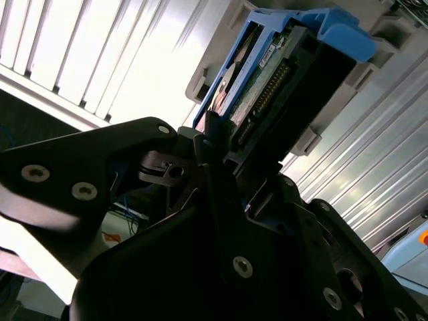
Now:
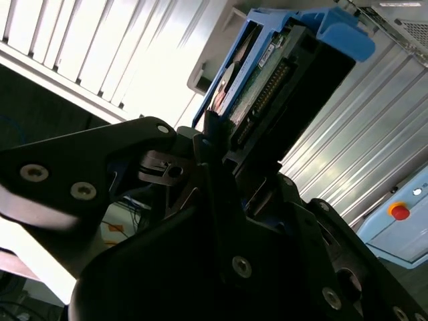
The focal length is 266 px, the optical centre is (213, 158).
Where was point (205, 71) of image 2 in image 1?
[207, 78]
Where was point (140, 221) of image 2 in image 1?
[137, 231]
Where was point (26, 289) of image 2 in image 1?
[19, 299]
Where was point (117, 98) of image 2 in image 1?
[103, 109]
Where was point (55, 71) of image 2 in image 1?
[29, 77]
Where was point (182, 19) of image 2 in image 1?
[179, 14]
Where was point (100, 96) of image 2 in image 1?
[82, 107]
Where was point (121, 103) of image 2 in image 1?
[108, 114]
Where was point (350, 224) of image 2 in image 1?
[373, 248]
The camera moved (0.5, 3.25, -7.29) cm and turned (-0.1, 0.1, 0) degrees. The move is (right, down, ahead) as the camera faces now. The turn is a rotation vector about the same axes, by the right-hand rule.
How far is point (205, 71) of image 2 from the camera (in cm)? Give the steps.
Match in image 1: (207, 78)
Lens distortion: small
Corrected for the turn = (207, 78) rotated by (0.1, -0.1, 0) degrees = (207, 77)
Shift in y = 77 - 71 = 6 px, too small to triangulate
Estimated depth: about 43.0 cm
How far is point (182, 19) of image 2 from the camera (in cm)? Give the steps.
Match in image 1: (179, 14)
Lens distortion: small
Corrected for the turn = (179, 14) rotated by (0.1, -0.1, 0) degrees = (178, 13)
Shift in y = 13 - 19 = -6 px, too small to triangulate
Estimated depth: about 39.9 cm
